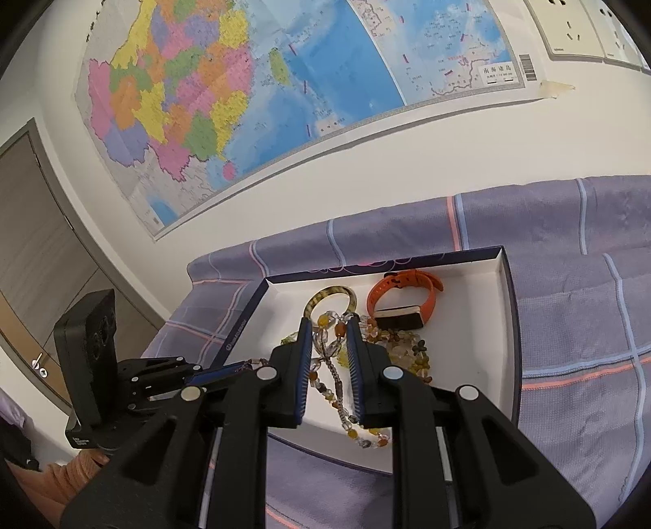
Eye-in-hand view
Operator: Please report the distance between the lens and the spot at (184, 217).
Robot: 50.7 centimeters
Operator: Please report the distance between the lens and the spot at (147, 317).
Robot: 121.1 centimeters
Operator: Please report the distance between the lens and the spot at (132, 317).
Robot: 112.3 centimeters
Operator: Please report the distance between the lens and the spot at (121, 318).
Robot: 105.7 centimeters
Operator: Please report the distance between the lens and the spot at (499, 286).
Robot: 18.8 centimeters
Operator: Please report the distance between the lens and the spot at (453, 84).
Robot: 17.6 centimeters
